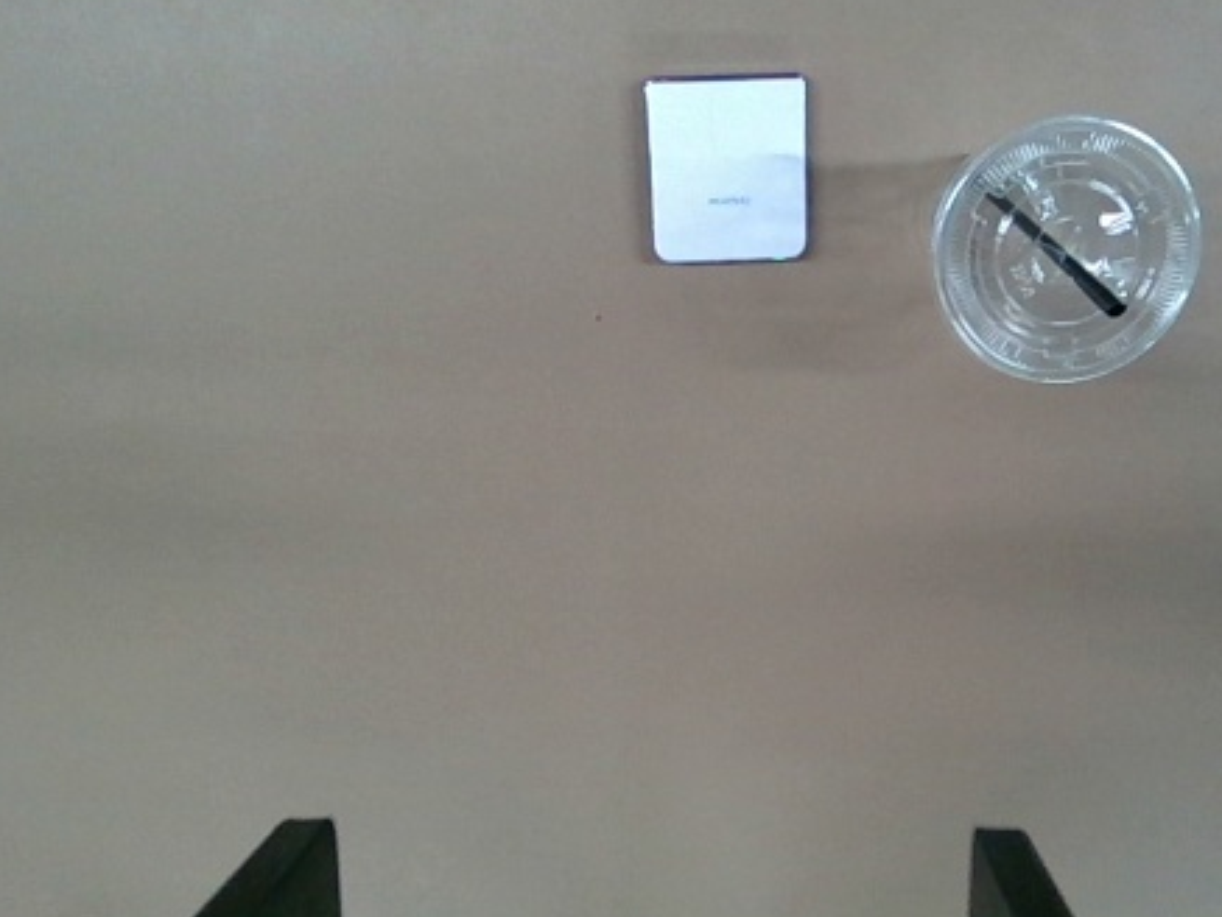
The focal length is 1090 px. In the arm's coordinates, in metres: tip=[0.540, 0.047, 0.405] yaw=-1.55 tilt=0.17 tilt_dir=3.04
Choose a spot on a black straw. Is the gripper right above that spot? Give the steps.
Black straw: pixel (1061, 258)
Where the gripper would land: (723, 352)
Error right in the image: about 0.128 m
Error up in the image: about 0.062 m
Image right, in the arm's axes = (cos(yaw), sin(yaw)) = (cos(-1.55), sin(-1.55)) = (0.021, -1.000)
Image up, in the arm's axes = (-sin(yaw), cos(yaw)) = (1.000, 0.021)
Move = error right * image right + error up * image up = 0.128 * (0.021, -1.000) + 0.062 * (1.000, 0.021) = (0.065, -0.127) m
Target = tip + move = (0.540, 0.047) + (0.065, -0.127) = (0.605, -0.080) m
Distance to move = sqrt(0.065^2 + (-0.127)^2) = 0.143 m
Lined up (within 0.02 m)? 0.143 >= 0.02, so no
